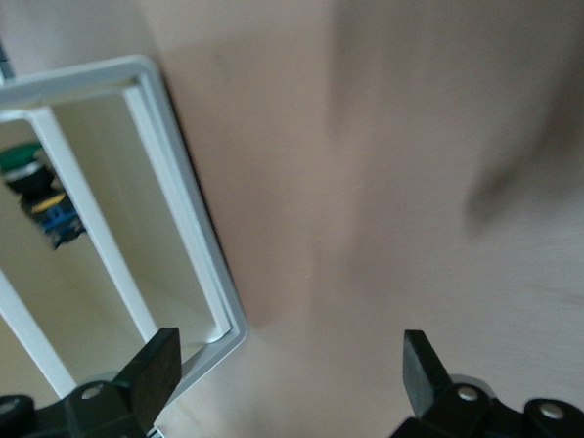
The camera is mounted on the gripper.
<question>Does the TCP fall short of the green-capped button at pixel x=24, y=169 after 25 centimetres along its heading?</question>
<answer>No.</answer>
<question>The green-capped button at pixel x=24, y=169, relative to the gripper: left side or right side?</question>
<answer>Left.</answer>
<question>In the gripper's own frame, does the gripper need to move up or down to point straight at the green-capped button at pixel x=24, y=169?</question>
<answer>Up.</answer>
